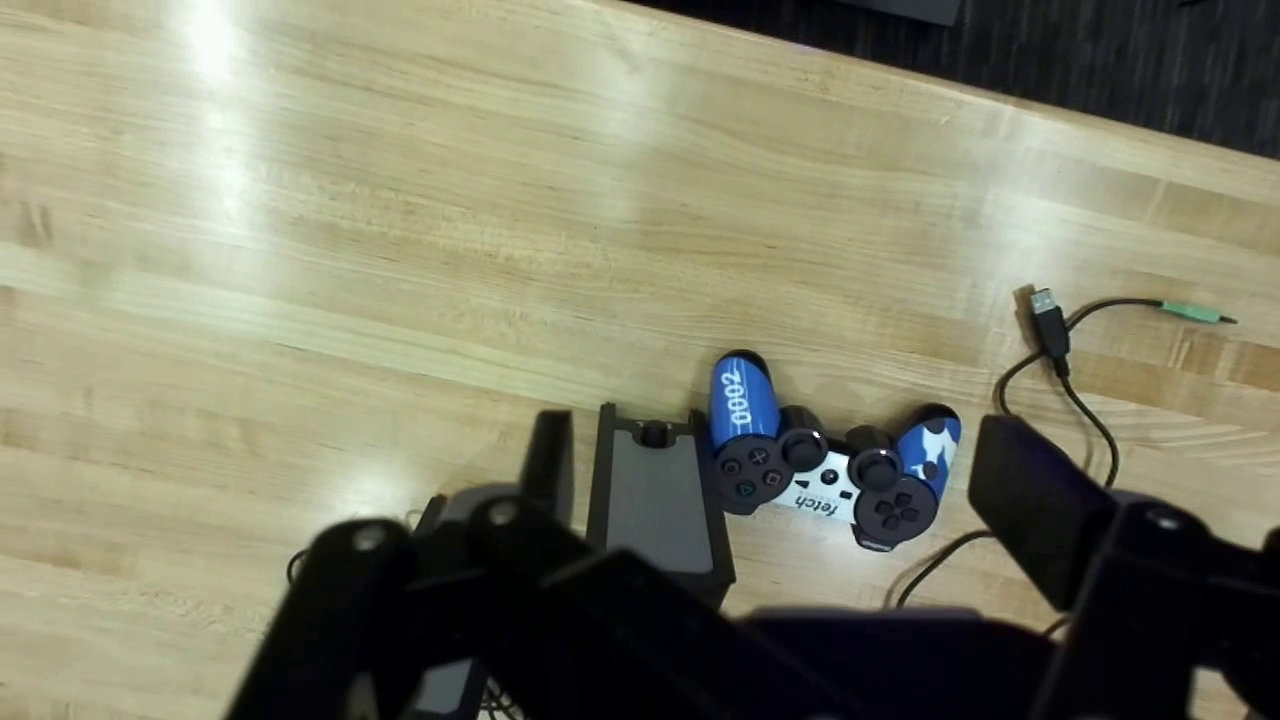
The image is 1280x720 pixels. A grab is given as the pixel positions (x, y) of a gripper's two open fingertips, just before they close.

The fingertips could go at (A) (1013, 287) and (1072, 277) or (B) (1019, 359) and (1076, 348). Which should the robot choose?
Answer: B

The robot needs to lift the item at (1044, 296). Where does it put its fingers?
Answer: [[1039, 394], [1086, 377]]

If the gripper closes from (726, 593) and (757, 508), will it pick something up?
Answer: Yes

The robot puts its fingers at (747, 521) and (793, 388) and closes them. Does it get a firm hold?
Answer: Yes

